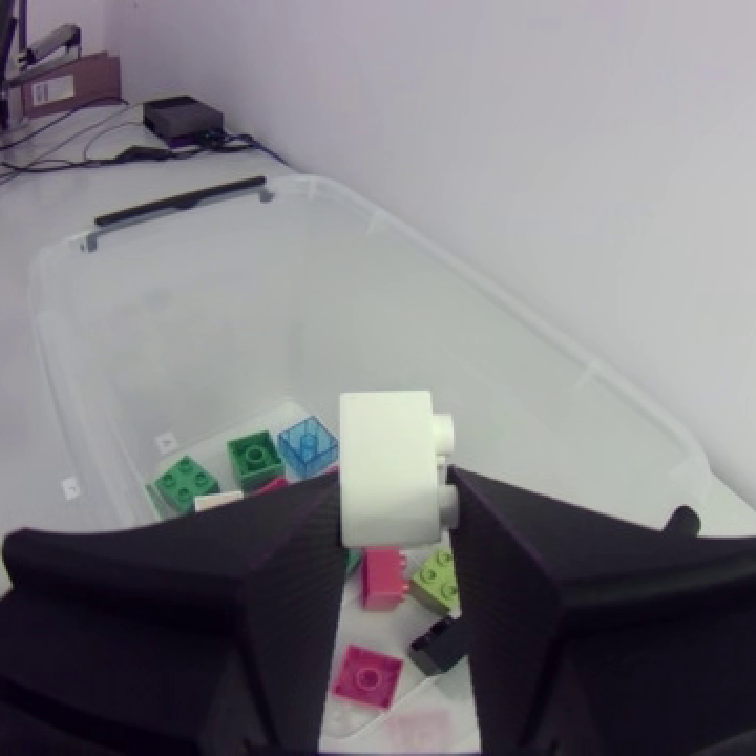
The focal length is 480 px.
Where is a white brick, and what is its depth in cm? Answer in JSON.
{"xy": [391, 467], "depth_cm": 9.9}
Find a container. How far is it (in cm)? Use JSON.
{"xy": [175, 211], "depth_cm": 23.1}
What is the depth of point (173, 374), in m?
0.29
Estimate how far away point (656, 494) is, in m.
0.17
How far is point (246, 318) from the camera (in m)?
0.30
